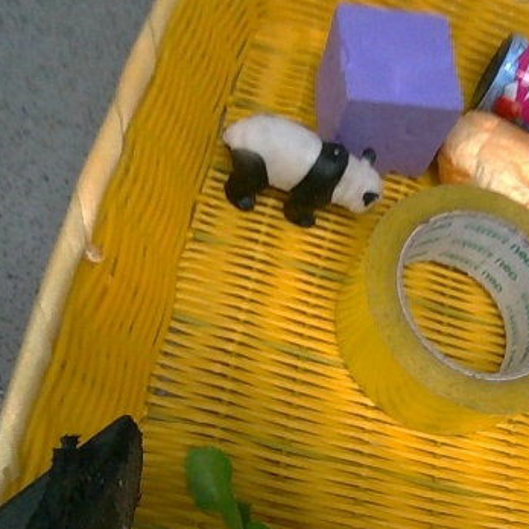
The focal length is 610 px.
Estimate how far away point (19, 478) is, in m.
0.180
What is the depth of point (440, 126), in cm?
29.6
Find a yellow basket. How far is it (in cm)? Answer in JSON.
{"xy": [183, 316], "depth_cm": 27.5}
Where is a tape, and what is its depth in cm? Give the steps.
Location: (473, 230)
Endpoints: (417, 192), (499, 417)
Size in the image = sqrt((499 - 417)^2 + (417 - 192)^2) = 239 px
Actual size ≈ 10.7 cm
Depth = focal length * actual size / size in the image = 610 * 10.7 / 239 = 27.3 cm
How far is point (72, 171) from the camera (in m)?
0.293
